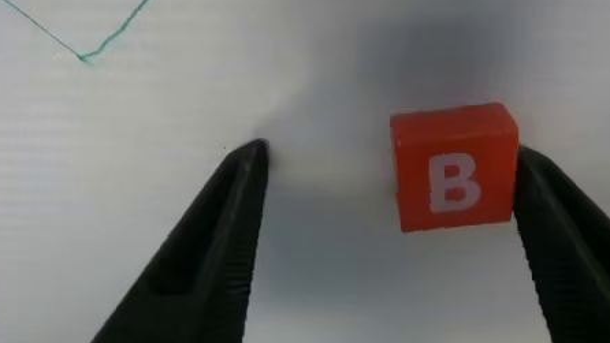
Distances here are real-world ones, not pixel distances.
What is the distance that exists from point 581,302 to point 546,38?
0.064 m

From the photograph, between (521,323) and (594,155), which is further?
(521,323)

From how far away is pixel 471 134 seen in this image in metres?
0.102

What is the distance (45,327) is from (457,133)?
16.5cm

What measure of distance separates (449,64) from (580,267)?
57mm

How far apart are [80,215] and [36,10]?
62 millimetres

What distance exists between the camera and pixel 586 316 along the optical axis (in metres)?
0.076

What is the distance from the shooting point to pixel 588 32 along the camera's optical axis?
102 mm

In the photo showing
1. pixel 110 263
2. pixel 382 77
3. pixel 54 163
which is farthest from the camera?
pixel 110 263

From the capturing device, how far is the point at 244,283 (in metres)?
0.097

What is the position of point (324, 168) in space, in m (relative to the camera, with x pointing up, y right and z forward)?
(0.001, 0.006, 0.129)

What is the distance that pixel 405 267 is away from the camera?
0.484 feet

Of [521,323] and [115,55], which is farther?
[521,323]

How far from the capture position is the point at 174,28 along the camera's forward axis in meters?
0.110

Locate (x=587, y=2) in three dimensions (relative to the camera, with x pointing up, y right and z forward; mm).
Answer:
(40, 67, 98)

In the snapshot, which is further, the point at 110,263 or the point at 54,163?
the point at 110,263

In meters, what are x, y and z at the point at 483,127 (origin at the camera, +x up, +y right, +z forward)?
(0.011, 0.043, 0.103)

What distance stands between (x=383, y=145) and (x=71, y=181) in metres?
0.092

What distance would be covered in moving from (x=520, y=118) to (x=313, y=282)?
0.086m

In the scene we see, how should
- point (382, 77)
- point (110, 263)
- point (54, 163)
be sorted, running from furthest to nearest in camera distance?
point (110, 263)
point (54, 163)
point (382, 77)

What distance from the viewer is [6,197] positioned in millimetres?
141

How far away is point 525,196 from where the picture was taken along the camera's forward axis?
0.105m

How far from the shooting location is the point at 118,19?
0.361ft
